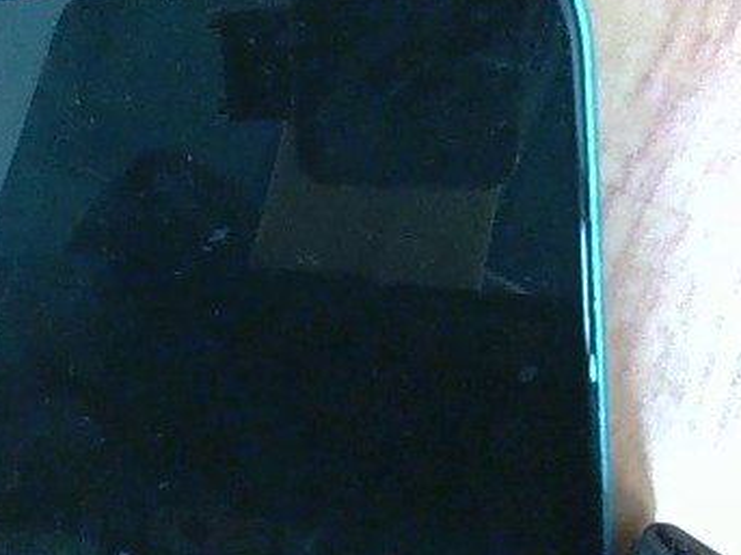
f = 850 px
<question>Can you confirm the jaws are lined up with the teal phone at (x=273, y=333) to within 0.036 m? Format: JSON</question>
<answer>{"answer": true}</answer>
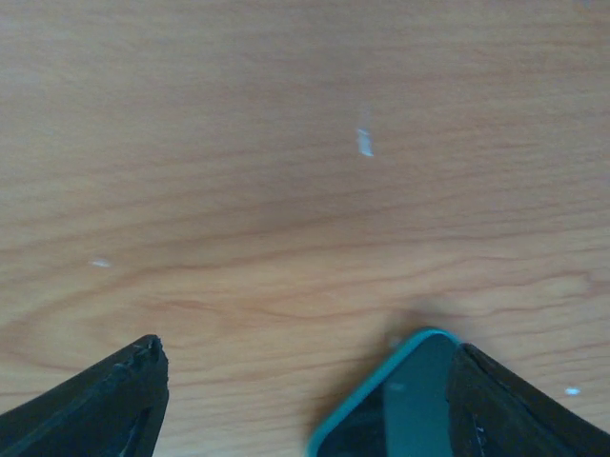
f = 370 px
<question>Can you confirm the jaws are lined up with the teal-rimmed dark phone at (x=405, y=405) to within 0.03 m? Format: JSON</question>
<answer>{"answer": false}</answer>
